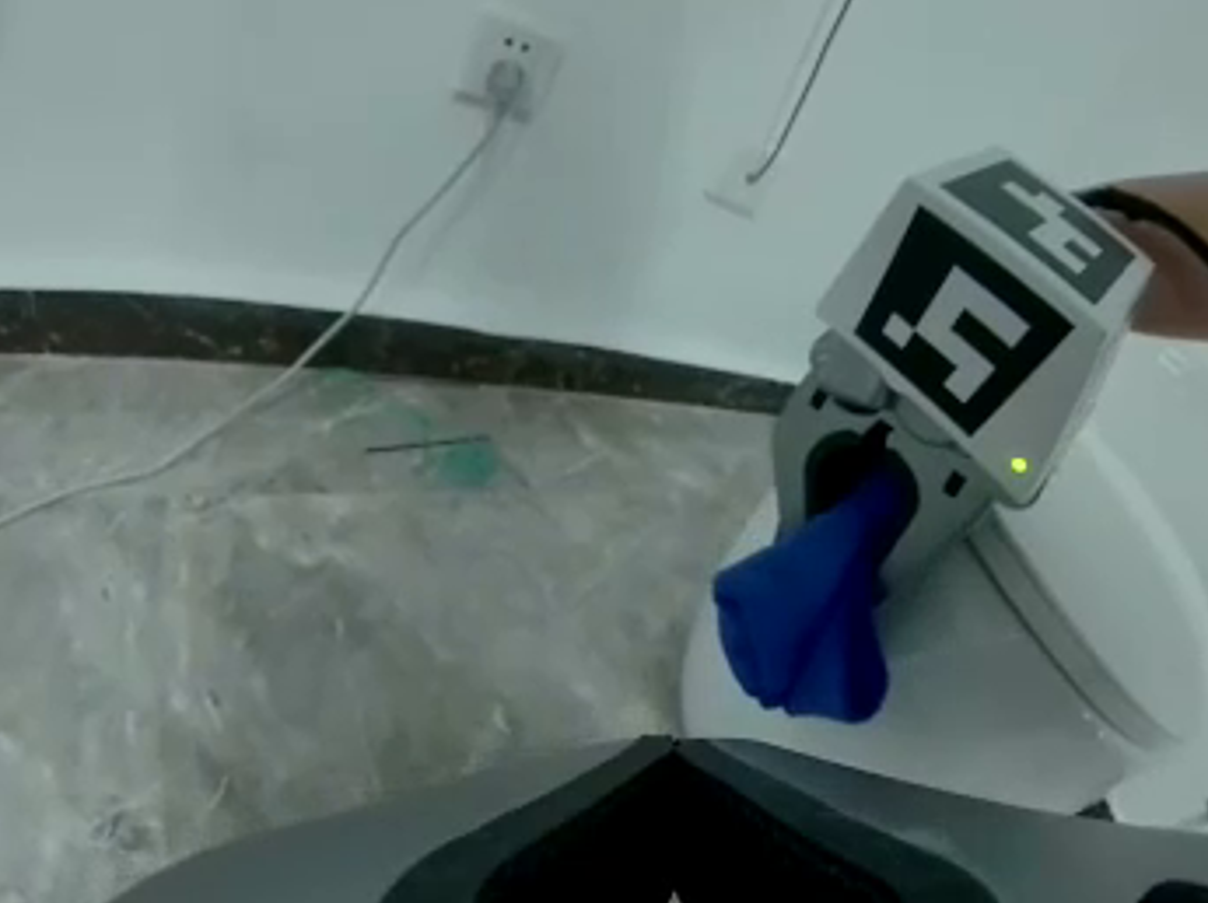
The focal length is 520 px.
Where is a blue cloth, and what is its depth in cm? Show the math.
Pixel: (800, 631)
Endpoints: (719, 579), (876, 595)
Span in the image = sqrt((876 - 719)^2 + (595 - 579)^2) = 158 px
Actual span ≈ 7.4 cm
Distance from the camera = focal length * actual span / span in the image = 520 * 7.4 / 158 = 24.4 cm
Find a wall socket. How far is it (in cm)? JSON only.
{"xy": [502, 40], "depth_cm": 41.1}
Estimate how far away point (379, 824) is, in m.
0.069
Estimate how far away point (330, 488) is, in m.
0.523
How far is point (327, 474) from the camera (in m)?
0.530
